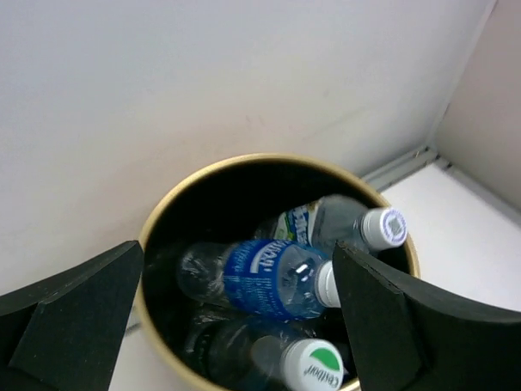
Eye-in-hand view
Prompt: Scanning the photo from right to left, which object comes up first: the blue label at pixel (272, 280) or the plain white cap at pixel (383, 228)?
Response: the plain white cap

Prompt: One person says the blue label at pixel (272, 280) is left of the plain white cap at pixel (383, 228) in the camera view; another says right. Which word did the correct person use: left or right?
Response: left

